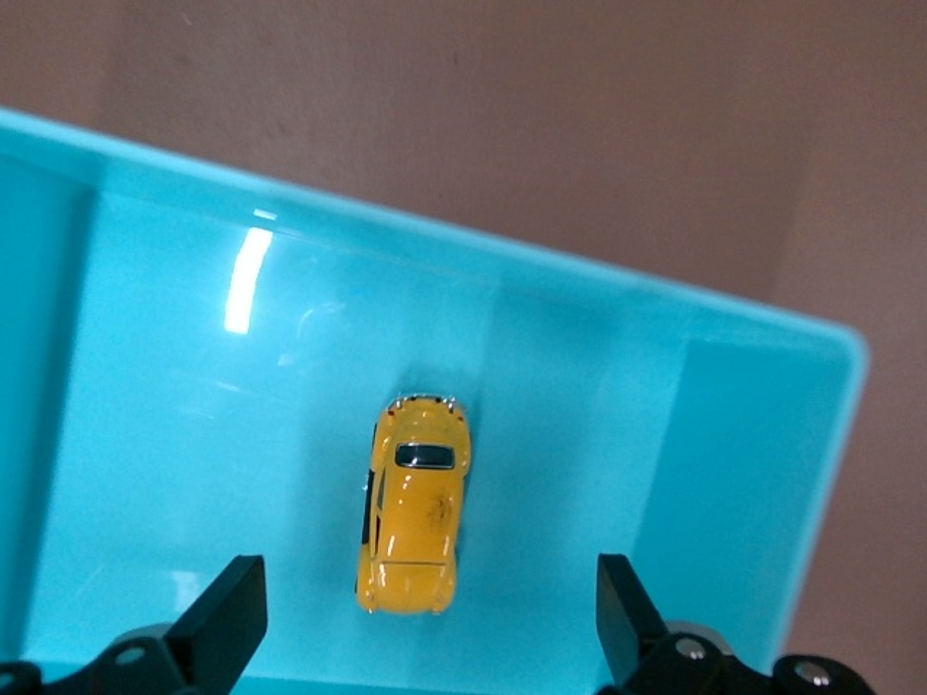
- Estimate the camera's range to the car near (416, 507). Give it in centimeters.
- 23 centimeters
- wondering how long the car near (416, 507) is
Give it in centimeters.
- 9 centimeters
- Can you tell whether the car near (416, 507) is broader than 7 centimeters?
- nope
